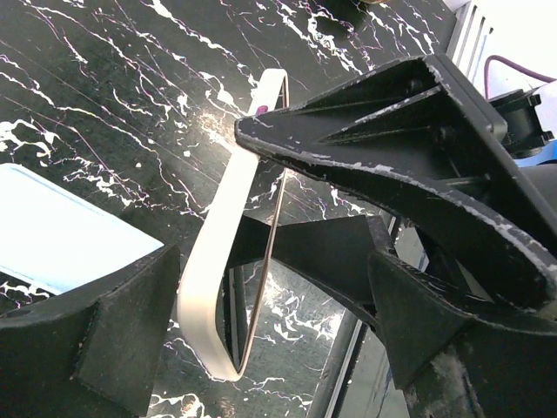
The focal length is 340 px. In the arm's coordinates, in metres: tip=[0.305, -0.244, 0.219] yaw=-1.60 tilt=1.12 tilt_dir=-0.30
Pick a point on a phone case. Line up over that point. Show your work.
Phone case: at (205, 278)
Going straight down, the gripper lands at: (241, 259)
Error right in the image ≈ -0.040 m
Error up in the image ≈ -0.009 m
Image right, in the arm's axes = (cos(yaw), sin(yaw)) = (cos(-1.60), sin(-1.60)) = (-0.029, -1.000)
Image up, in the arm's axes = (-sin(yaw), cos(yaw)) = (1.000, -0.029)
Move = error right × image right + error up × image up = -0.040 × (-0.029, -1.000) + (-0.009) × (1.000, -0.029) = (-0.008, 0.040) m
New position = tip + move = (0.305, -0.244) + (-0.008, 0.040) = (0.297, -0.204) m
Distance to move = √((-0.008)² + 0.040²) = 0.041 m
Lined up already (within 0.02 m)? 0.041 ≥ 0.02, so no
